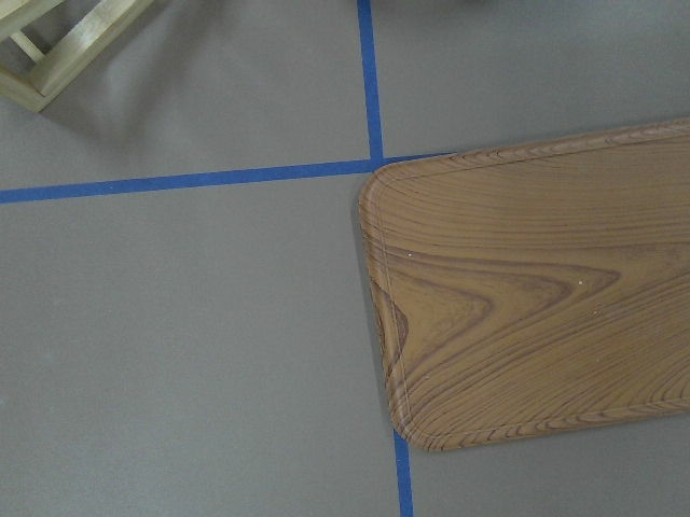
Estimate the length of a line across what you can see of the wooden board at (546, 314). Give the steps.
Real span ~ 21.1 cm
Edge pixels: (521, 145), (564, 429)
Span in the image = sqrt((564 - 521)**2 + (429 - 145)**2) = 287 px
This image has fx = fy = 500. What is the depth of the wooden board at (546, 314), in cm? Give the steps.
Depth = focal length * real span / span in the image = 500 * 21.1 / 287 = 36.8 cm
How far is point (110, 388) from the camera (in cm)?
38.3
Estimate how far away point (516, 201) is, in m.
0.37
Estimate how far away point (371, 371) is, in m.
0.38
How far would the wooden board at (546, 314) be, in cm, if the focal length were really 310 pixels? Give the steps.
Depth = focal length * real span / span in the image = 310 * 21.1 / 287 = 22.8 cm
